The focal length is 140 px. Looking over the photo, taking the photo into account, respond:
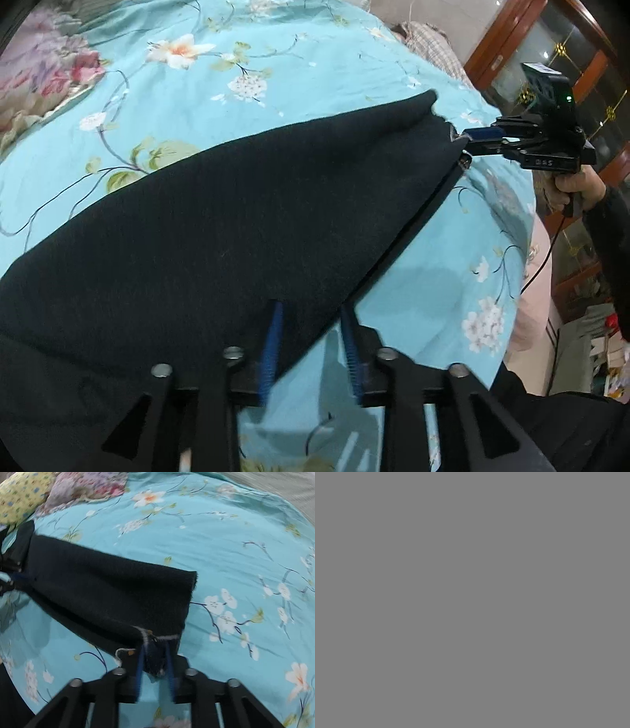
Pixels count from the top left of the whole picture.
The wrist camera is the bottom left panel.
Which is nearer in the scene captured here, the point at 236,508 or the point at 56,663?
the point at 56,663

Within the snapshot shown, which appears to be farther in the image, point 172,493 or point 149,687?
point 172,493

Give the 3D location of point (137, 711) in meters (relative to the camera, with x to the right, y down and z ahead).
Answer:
(-0.018, 0.104, 0.104)

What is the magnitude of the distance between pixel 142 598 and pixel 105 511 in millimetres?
331

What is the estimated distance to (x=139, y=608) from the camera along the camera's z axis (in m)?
0.151

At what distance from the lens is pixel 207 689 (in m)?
0.060

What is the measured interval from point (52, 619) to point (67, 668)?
86 millimetres

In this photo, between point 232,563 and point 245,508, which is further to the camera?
point 245,508

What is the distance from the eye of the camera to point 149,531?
0.842ft

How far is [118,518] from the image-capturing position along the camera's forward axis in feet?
0.995

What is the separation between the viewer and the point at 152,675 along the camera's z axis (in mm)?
123

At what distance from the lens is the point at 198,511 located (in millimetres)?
277

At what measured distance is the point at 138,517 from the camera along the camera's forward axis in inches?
11.61

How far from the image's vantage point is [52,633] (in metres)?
0.159

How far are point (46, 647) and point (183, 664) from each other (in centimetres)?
18.4

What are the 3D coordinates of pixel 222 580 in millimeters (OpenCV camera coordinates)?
(89, -28, 180)

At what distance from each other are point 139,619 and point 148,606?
0.016 m
